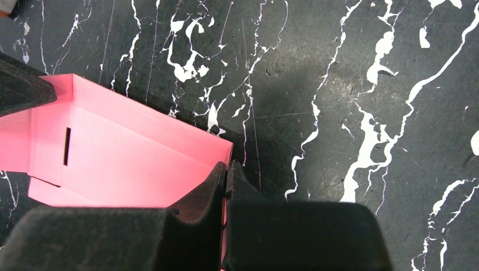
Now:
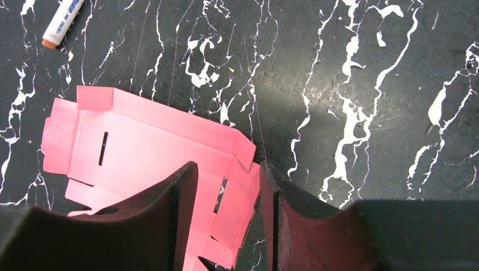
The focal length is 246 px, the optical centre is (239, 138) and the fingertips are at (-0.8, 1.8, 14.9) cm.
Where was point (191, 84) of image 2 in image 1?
[174, 78]
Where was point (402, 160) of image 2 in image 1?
[427, 194]
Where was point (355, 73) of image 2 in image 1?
[383, 81]
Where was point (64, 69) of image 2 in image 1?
[20, 44]
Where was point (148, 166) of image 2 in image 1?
[120, 171]
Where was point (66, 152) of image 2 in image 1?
[22, 148]
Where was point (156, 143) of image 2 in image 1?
[128, 146]
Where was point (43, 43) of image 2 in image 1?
out of view
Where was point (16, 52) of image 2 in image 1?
out of view
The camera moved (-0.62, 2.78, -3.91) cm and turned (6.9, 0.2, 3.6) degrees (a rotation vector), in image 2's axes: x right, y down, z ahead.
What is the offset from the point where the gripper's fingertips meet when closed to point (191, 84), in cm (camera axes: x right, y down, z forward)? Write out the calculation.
Same point in image 1: (174, 78)
Lens distortion: small
Corrected for the turn = (174, 78) rotated by (-6.9, -0.2, -3.6) degrees = (172, 113)
Disparity in y = 113 - 84 = 29 px
Pixels from centre = 113 - 138 = -25 px
Depth = (focal length * move down - pixels from centre * move ahead) / disparity = (246 * 2.78 - (-25) * (-3.91)) / 29 = (683.88 - 97.75) / 29 = 586.13 / 29 = 20.2 cm
Right of the camera = (x - centre x) * depth / focal length = (191 - 239) * 20.2 / 246 = -3.9 cm
Down from the camera = (y - centre y) * depth / focal length = (84 - 138) * 20.2 / 246 = -4.4 cm
From the fingertips = (right, down, depth) - fingertips = (-3.9, -4.4, 20.2) - (-0.8, 1.8, 14.9) = (-3.1, -6.2, 5.3) cm
If I closed now, would that point be between the fingertips? no
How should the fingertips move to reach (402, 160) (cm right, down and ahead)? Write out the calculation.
Same point in image 1: (427, 194)
Lens distortion: small
Corrected for the turn = (427, 194) rotated by (-6.9, -0.2, -3.6) degrees = (436, 213)
Disparity in y = 213 - 160 = 53 px
Pixels from centre = 213 - 138 = 75 px
Depth = (focal length * move down - pixels from centre * move ahead) / disparity = (246 * 2.78 - 75 * (-3.91)) / 53 = (683.88 - (-293.25)) / 53 = 977.13 / 53 = 18.4 cm
Right of the camera = (x - centre x) * depth / focal length = (402 - 239) * 18.4 / 246 = 12.2 cm
Down from the camera = (y - centre y) * depth / focal length = (160 - 138) * 18.4 / 246 = 1.6 cm
From the fingertips = (right, down, depth) - fingertips = (12.2, 1.6, 18.4) - (-0.8, 1.8, 14.9) = (13.0, -0.2, 3.5) cm
If I closed now, would that point be between the fingertips? no
